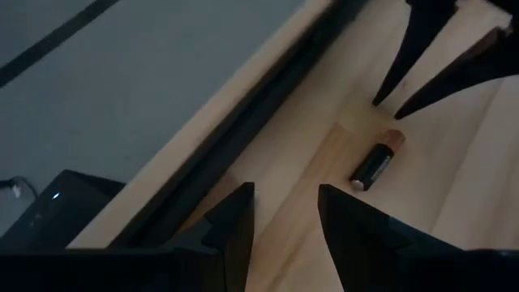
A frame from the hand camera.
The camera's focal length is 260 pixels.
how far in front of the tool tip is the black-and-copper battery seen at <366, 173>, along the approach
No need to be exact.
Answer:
approx. 6 centimeters
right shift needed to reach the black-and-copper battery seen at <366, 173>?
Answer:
yes
